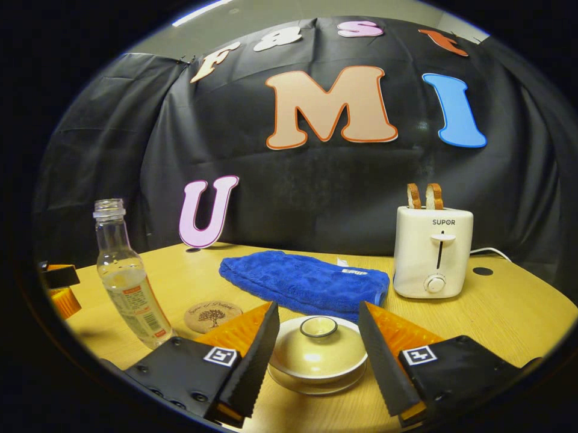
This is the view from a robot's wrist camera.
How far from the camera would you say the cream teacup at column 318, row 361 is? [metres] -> about 0.101 m
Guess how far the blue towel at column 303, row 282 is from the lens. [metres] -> about 0.316 m
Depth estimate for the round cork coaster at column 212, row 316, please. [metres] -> about 0.245 m
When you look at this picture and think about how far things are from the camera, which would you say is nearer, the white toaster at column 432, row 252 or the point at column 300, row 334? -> the point at column 300, row 334
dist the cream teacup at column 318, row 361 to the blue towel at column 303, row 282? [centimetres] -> about 21.5 cm
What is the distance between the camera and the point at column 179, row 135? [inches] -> about 30.3 in
